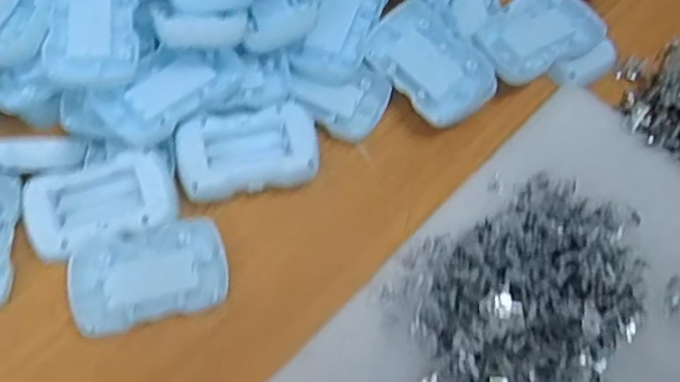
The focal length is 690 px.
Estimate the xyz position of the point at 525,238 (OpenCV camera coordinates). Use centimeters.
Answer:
(11.2, 2.9, 41.5)

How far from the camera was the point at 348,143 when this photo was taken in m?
0.471

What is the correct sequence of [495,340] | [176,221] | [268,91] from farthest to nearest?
[268,91], [176,221], [495,340]

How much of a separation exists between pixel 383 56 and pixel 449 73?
0.052m

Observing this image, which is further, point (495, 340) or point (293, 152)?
point (293, 152)

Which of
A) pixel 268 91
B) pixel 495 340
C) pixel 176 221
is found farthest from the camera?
pixel 268 91

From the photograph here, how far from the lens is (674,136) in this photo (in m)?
0.477

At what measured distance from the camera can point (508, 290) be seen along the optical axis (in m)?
0.381

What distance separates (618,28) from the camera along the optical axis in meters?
0.559

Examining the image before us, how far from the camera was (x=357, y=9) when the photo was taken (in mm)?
499

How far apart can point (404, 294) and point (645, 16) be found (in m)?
0.333

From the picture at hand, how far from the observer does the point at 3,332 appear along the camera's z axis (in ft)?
1.322

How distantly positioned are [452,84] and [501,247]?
119 mm

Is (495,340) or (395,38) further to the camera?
(395,38)

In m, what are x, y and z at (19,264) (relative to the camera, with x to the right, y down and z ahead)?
(-0.193, 0.044, 0.413)

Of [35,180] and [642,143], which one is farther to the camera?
[642,143]

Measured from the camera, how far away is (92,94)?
16.48 inches

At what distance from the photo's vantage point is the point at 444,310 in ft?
1.298

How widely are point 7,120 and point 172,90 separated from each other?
0.108 metres

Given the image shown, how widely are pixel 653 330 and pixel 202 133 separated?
30.2cm

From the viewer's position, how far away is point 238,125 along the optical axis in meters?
0.439

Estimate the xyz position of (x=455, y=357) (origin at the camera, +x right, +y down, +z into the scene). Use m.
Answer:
(0.064, 0.092, 0.379)

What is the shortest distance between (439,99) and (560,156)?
9.1 centimetres
